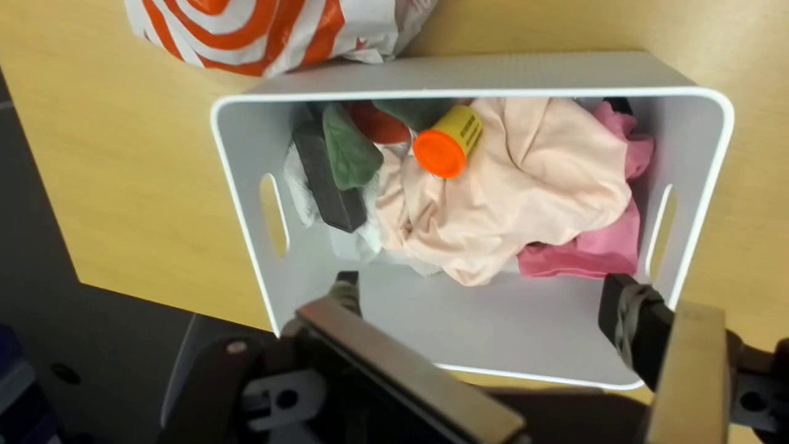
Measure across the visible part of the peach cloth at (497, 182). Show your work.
Physical span ≈ 24.1 cm
Edge pixels: (382, 238), (608, 130)
Span in pixels = sqrt((608 - 382)^2 + (238 - 130)^2) = 250 px
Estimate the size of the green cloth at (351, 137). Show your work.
Physical span ≈ 6.7 cm
Edge pixels: (346, 111), (361, 185)
Span in pixels = sqrt((361 - 346)^2 + (185 - 111)^2) = 76 px
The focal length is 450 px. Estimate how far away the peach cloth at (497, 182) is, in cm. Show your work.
Distance = focal length * physical span / span in pixels = 450 * 24.1 / 250 = 43.4 cm
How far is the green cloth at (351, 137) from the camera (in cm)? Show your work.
Distance = focal length * physical span / span in pixels = 450 * 6.7 / 76 = 39.7 cm
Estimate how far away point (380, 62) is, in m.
0.45
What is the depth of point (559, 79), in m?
0.32
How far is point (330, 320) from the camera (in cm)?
11.3
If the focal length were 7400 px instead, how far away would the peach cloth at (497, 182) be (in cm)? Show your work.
Distance = focal length * physical span / span in pixels = 7400 * 24.1 / 250 = 713.4 cm
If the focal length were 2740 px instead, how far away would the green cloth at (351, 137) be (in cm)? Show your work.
Distance = focal length * physical span / span in pixels = 2740 * 6.7 / 76 = 241.6 cm
